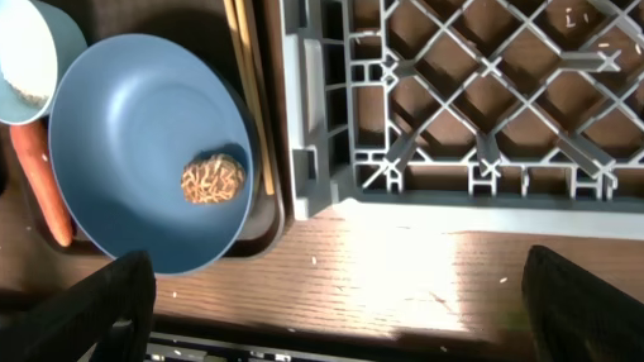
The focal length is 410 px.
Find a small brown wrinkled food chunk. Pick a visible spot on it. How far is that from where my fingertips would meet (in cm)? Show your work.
Where the fingertips would meet: at (340, 283), depth ≈ 9.5 cm
Small brown wrinkled food chunk: at (214, 176), depth ≈ 34.4 cm
Ahead = object depth - fingertip depth = 34.4 - 9.5 = 24.9 cm
Right of the fingertips ≈ -10.6 cm
Down from the fingertips ≈ 0.2 cm
Total distance = √(ahead² + right² + down²) = √(24.9² + (-10.6)² + 0.2²) = 27.1 cm
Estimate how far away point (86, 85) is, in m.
0.353
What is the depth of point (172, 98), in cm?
36.8
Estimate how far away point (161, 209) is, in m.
0.387
